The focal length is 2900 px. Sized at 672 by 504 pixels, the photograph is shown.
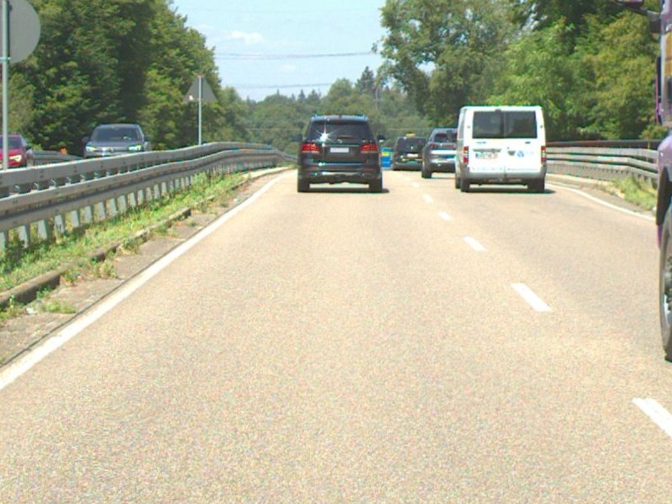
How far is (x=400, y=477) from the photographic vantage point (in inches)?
499

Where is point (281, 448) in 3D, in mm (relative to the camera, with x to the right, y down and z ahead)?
(-257, 921, 13673)

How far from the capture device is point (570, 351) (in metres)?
19.7

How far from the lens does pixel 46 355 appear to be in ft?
62.6

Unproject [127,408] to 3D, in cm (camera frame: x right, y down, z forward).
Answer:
(-112, 84, 1565)

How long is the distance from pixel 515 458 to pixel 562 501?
1502mm

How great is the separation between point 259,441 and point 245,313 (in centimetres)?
953

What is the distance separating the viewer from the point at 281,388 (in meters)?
16.9

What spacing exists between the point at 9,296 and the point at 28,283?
18.2 inches

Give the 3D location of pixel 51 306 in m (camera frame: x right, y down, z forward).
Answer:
(-2.33, 0.44, 23.69)

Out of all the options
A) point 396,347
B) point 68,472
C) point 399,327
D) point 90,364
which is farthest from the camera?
point 399,327

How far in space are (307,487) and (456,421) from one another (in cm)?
290

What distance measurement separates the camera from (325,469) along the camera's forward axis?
12.8 metres

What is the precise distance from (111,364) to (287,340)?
229cm

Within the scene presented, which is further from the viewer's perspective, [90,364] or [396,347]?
[396,347]

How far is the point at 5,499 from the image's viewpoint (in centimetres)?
1179

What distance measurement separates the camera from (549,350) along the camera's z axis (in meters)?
19.7

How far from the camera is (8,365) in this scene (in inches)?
710

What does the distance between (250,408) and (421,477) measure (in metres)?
3.06

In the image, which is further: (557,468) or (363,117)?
(363,117)

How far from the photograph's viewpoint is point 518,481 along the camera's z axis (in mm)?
12534

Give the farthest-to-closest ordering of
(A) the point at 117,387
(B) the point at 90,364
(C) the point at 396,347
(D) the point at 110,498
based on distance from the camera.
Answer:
(C) the point at 396,347, (B) the point at 90,364, (A) the point at 117,387, (D) the point at 110,498

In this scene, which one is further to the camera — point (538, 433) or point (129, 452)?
point (538, 433)
